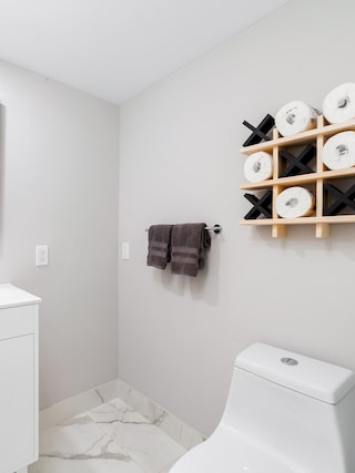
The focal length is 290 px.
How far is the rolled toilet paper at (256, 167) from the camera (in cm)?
126.2
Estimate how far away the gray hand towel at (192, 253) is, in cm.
156.3
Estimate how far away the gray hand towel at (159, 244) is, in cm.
173.3
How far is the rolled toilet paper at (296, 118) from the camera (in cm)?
114.0
